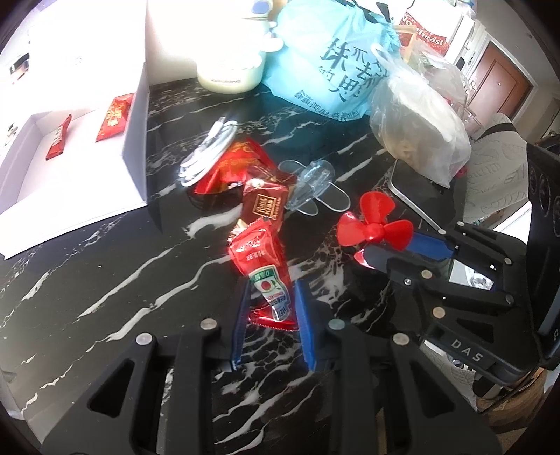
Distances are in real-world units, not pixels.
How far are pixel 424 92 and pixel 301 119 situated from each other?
0.177 metres

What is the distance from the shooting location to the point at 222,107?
0.809ft

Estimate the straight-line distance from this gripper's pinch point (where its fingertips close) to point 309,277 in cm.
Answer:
4.1

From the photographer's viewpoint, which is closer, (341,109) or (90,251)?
(90,251)

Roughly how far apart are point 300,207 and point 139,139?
0.169m

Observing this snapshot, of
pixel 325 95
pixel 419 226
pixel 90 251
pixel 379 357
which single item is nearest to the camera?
pixel 379 357

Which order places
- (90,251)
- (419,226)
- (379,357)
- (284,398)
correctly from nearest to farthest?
(379,357), (284,398), (90,251), (419,226)

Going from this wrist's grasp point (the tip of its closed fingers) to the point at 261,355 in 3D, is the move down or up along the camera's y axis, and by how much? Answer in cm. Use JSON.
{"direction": "down", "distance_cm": 5.3}

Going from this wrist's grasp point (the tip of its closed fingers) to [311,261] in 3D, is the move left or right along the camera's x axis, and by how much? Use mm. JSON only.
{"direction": "right", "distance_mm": 31}

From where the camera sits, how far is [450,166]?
21.2 centimetres

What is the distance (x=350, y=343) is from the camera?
66 mm

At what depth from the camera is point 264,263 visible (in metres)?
0.121

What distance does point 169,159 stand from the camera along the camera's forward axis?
0.191 meters

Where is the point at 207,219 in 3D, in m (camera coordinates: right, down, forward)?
(-0.052, -0.004, 0.168)

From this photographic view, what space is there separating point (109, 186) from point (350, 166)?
24.0 cm

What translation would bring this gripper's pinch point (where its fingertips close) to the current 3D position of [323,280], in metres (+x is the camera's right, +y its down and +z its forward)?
(0.040, 0.008, 0.030)

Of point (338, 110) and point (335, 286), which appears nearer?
point (335, 286)

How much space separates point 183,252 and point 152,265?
0.027 meters

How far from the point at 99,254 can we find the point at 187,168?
4.15 inches

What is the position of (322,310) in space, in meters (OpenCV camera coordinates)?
(0.022, 0.038, 0.089)

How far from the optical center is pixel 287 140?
23.2cm

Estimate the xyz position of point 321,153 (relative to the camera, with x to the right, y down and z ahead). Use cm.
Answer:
(5.5, -8.0, 23.1)

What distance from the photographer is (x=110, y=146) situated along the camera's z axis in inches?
7.22

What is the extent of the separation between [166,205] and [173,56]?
0.855 feet

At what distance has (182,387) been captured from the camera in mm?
46

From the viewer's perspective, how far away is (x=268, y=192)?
0.167 meters

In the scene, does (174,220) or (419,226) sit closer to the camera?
(174,220)
